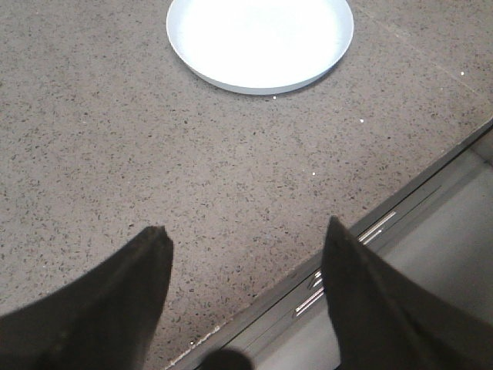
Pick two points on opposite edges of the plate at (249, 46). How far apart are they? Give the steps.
Real span ≈ 16.5 cm
Edge pixels: (172, 47), (347, 47)
Span in pixels = 347 - 172 = 175 px
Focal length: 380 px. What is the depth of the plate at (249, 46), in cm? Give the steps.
Distance = focal length · real span / span in pixels = 380 · 16.5 / 175 = 35.8 cm
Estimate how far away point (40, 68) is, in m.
0.368
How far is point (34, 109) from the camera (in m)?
0.341
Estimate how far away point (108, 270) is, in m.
0.088
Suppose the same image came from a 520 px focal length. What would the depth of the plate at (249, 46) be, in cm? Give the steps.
Distance = focal length · real span / span in pixels = 520 · 16.5 / 175 = 49.0 cm
